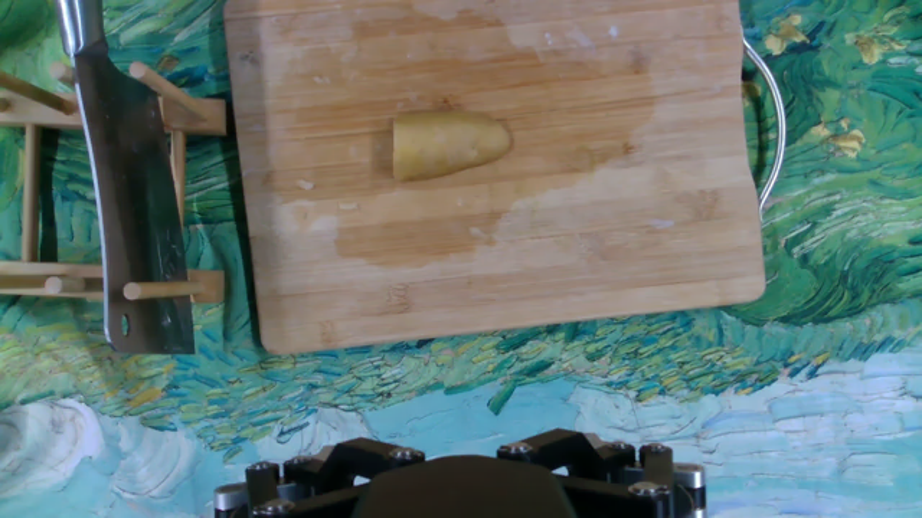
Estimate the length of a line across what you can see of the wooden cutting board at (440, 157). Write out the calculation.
Actual size ≈ 32.8 cm
Opposite edges: (244, 178), (743, 127)
Size in pixels = √((743 - 244)² + (178 - 127)²) = 502 px
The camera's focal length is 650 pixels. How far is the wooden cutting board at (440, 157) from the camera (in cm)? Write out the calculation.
Depth = focal length × actual size / size in pixels = 650 × 32.8 / 502 = 42.5 cm
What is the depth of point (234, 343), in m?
0.439
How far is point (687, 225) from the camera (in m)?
0.431
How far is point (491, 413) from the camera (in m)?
0.445
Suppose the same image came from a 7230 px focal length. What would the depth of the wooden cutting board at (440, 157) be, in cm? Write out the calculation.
Depth = focal length × actual size / size in pixels = 7230 × 32.8 / 502 = 472.4 cm
